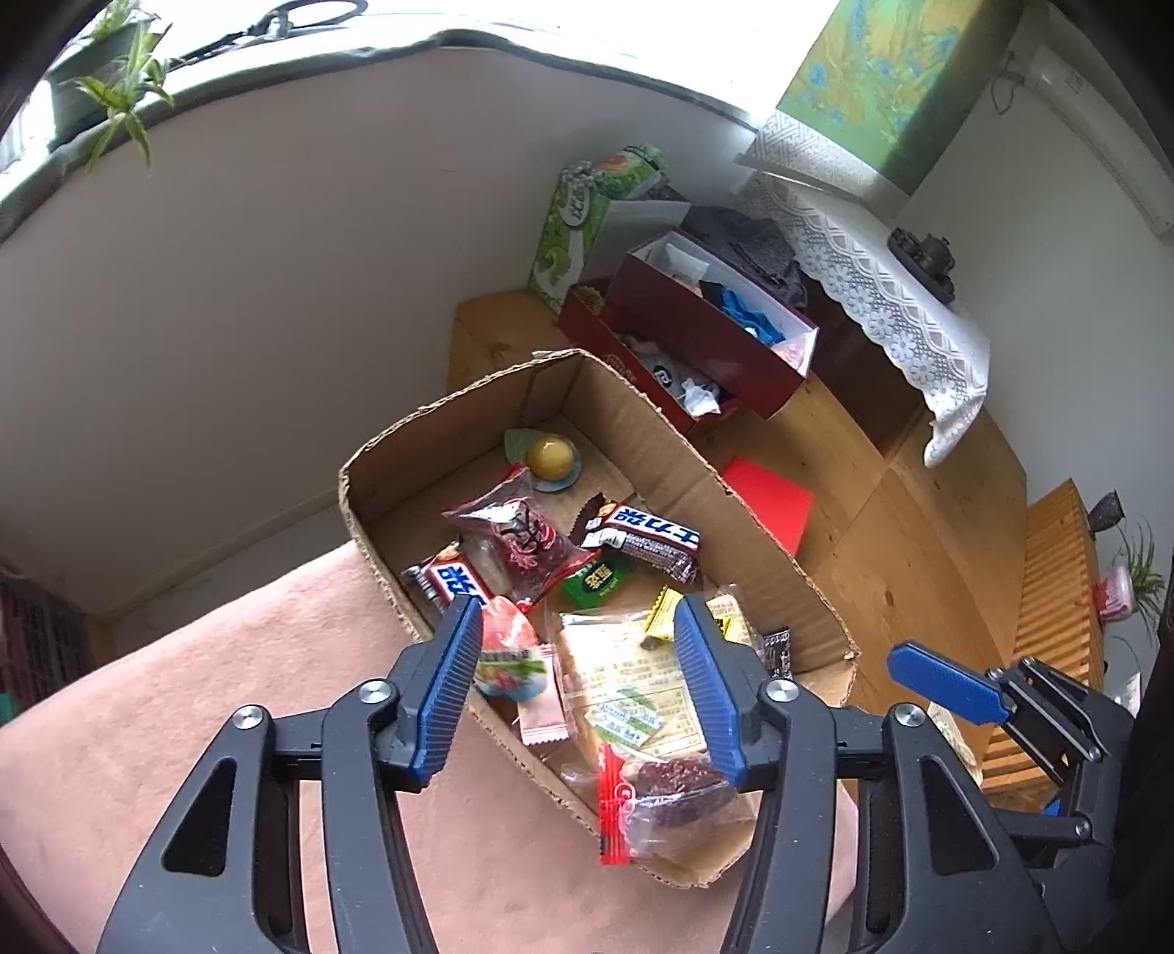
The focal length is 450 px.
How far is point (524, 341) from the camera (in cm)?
69.6
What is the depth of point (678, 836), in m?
0.141
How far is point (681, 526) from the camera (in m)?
0.260
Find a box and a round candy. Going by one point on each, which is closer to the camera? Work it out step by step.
Box: pixel (650, 303), depth ≈ 60.9 cm
Round candy: pixel (552, 455), depth ≈ 26.7 cm
Depths: 26.7 < 60.9
Closer: round candy
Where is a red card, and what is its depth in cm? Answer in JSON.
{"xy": [776, 501], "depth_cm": 62.0}
